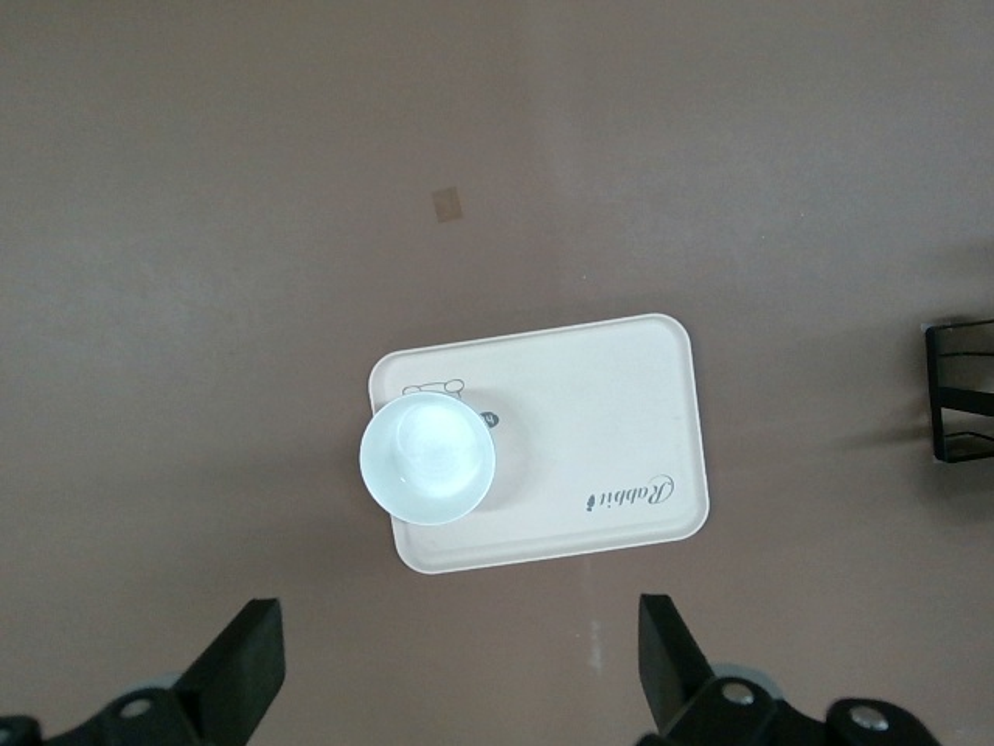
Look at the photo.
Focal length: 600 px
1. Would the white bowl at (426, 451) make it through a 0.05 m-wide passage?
No
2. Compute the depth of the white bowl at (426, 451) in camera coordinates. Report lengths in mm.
Its depth is about 566 mm.
